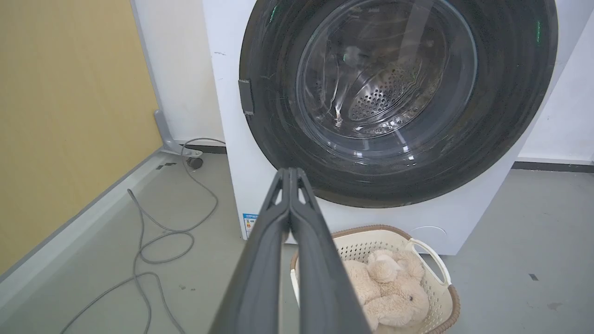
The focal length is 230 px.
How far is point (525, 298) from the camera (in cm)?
54.3
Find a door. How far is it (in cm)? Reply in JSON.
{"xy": [398, 101], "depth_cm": 45.8}
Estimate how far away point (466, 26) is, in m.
0.336
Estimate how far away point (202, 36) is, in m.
0.893
